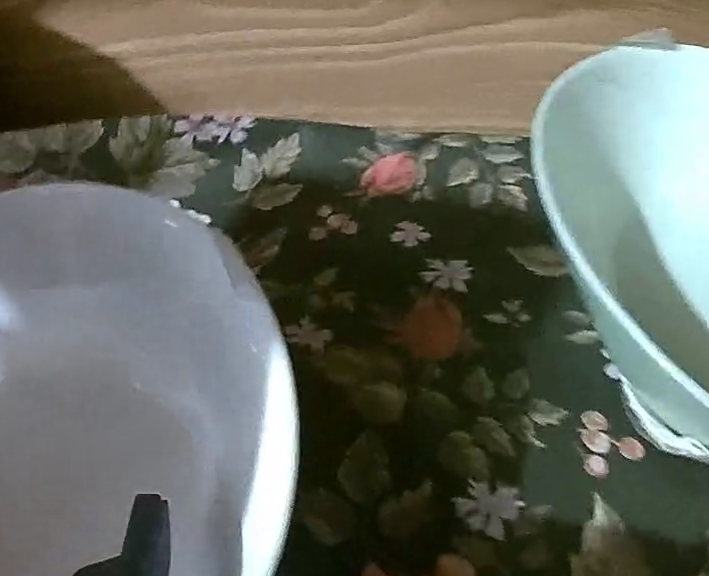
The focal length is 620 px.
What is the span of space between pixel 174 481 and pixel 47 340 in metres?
0.056

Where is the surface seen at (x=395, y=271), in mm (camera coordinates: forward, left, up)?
(192, -13, 5)

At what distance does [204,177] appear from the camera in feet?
0.753

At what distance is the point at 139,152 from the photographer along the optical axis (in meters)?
0.235

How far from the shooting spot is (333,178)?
22.2cm

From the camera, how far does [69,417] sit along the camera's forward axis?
0.492 feet

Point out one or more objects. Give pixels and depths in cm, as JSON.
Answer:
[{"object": "white bowl", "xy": [47, 405], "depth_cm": 15.2}]

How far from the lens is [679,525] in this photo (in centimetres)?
13.6

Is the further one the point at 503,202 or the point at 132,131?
the point at 132,131

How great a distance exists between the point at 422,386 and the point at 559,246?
0.230ft

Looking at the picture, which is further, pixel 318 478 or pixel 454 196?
pixel 454 196

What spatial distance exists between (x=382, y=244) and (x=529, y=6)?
11.2 cm

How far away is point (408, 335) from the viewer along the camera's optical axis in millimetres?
177

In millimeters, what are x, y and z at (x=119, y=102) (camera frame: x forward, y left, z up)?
(270, 107, 91)

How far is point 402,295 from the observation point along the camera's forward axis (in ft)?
0.612

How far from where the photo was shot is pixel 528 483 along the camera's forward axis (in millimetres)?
147

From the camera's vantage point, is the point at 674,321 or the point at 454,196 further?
the point at 454,196

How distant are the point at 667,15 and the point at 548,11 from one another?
1.92 inches
